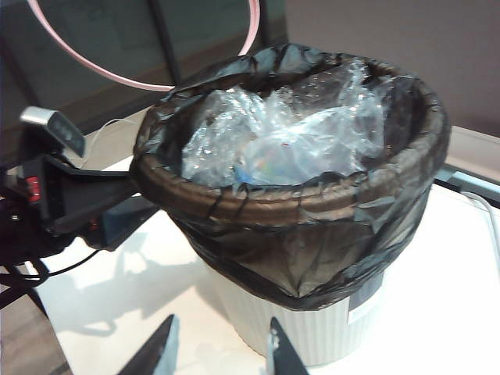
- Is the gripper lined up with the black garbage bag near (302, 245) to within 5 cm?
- no
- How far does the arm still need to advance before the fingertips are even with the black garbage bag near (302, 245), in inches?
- Roughly 4.1 in ahead of the tips.
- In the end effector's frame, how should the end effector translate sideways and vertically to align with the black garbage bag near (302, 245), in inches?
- It's 1.4 in to the right and 2.5 in down in the gripper's frame.
